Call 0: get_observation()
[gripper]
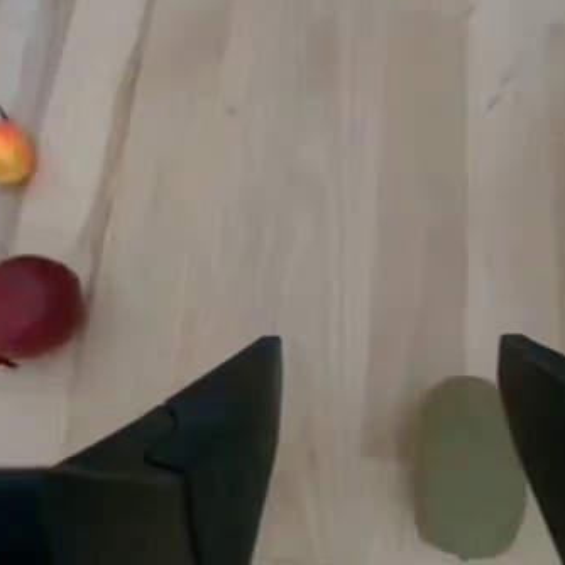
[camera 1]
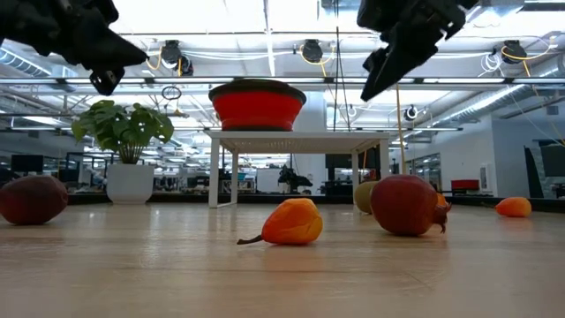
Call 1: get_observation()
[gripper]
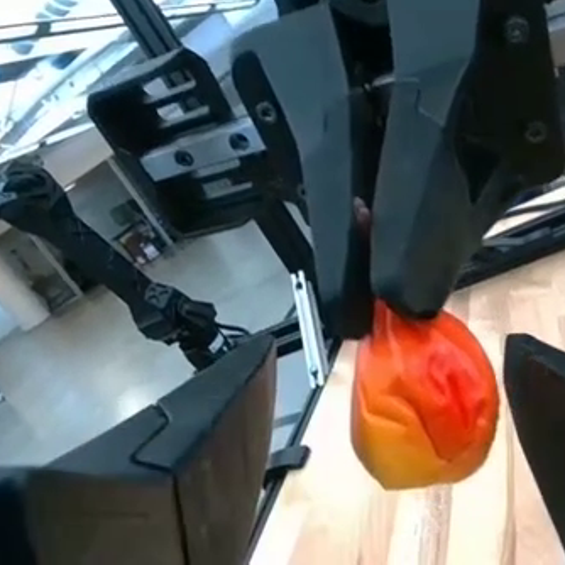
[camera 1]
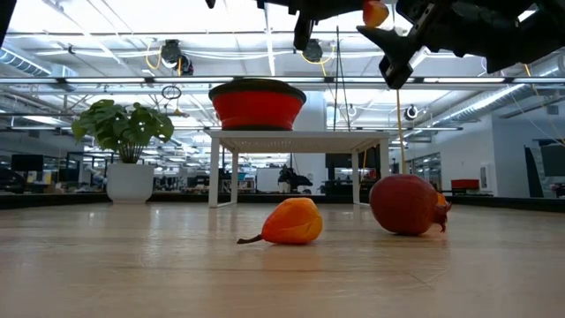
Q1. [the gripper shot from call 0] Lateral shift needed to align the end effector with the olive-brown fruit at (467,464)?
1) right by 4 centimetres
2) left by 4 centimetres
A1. 1) right by 4 centimetres

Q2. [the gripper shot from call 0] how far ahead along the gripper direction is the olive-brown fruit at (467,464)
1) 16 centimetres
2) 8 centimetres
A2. 2) 8 centimetres

